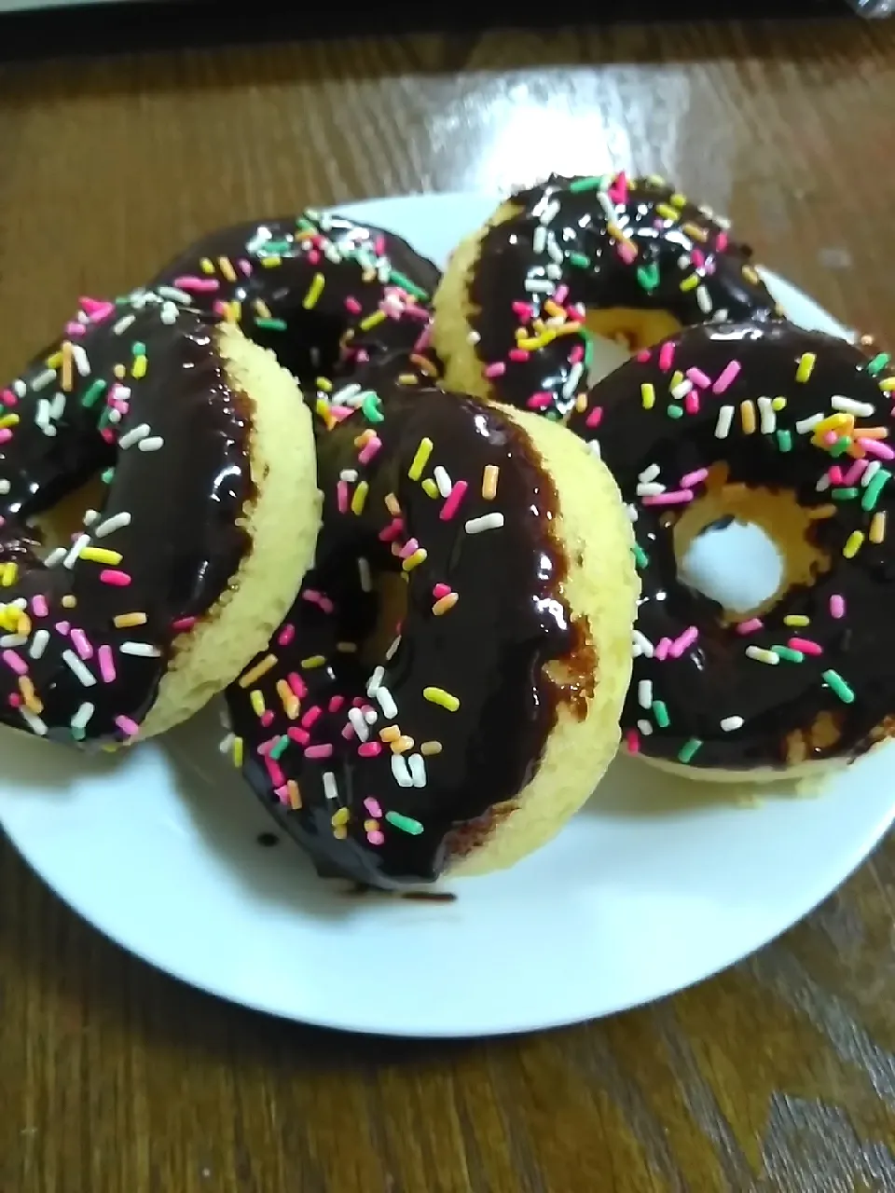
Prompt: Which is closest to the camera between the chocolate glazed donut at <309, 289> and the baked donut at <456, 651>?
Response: The baked donut is closer to the camera.

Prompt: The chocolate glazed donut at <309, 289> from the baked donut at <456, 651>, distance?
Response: Roughly 10.8 cm.

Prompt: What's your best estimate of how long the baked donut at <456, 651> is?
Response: Probably 8.5 cm.

